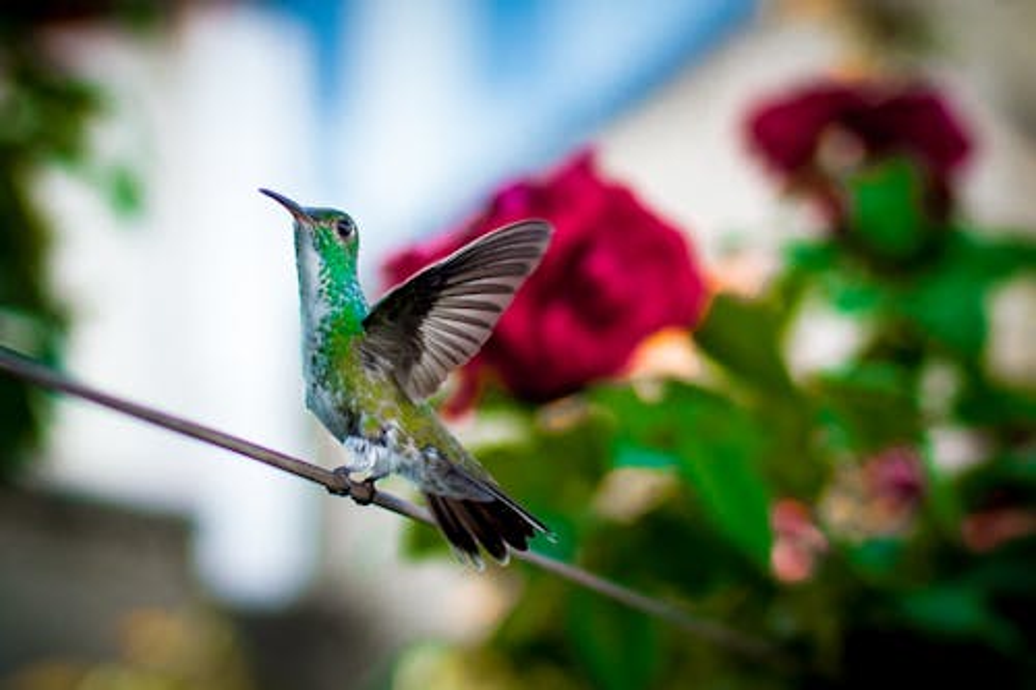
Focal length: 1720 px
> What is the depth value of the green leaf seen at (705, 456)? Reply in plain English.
19.1 inches from the camera.
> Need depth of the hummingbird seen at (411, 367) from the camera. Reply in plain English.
It's roughly 14.8 inches from the lens.
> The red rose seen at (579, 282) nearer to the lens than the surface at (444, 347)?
No
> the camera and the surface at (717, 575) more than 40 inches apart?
No
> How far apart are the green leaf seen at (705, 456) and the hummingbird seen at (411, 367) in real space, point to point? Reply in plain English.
Straight line: 5.4 inches.
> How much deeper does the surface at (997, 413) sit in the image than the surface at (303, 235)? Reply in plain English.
10.7 inches more distance.
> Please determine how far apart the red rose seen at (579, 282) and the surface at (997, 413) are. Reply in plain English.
Best guess: 7.9 inches.
